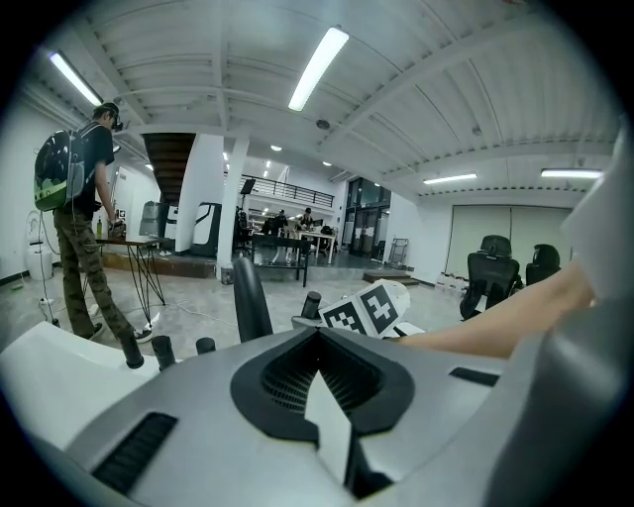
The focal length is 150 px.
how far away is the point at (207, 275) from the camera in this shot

226.6 centimetres

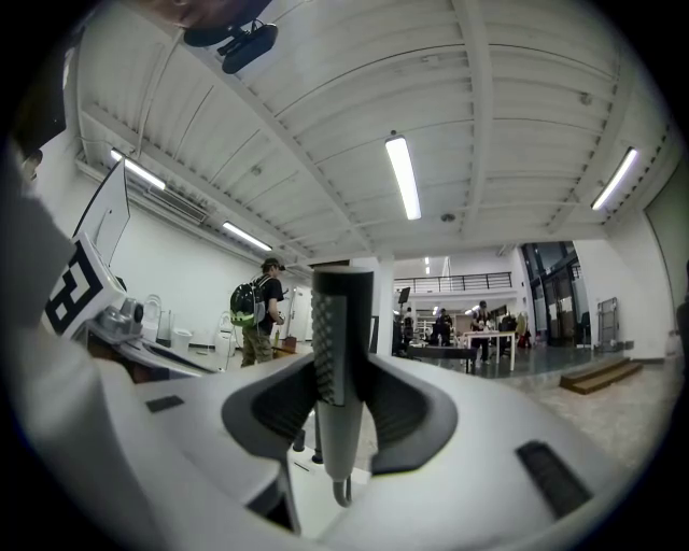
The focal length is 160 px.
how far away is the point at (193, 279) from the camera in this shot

296.4 centimetres

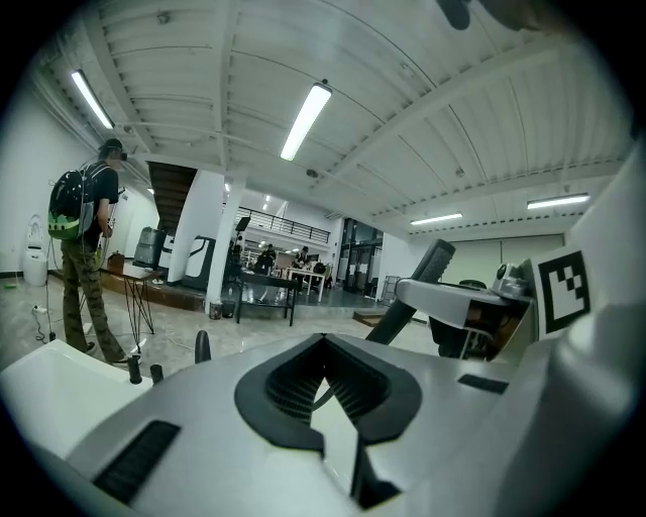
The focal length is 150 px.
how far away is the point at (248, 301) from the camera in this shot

248.4 centimetres

